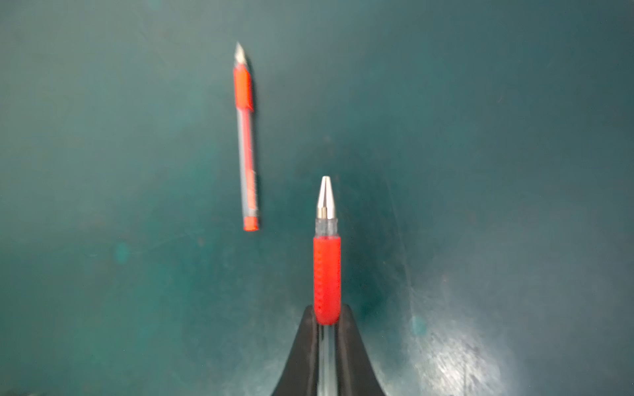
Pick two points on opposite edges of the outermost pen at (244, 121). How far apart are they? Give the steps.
Actual size ≈ 14.7 cm
Edges: (240, 45), (252, 231)
Size in the image = √((252 − 240)² + (231 − 45)²) = 186 px
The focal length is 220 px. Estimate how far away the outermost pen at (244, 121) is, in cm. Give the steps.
Depth = focal length × actual size ÷ size in the image = 220 × 14.7 ÷ 186 = 17.4 cm
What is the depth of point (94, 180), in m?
0.188
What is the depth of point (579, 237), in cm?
12.0
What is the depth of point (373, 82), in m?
0.161
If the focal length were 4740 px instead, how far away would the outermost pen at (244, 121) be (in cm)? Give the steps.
Depth = focal length × actual size ÷ size in the image = 4740 × 14.7 ÷ 186 = 374.6 cm
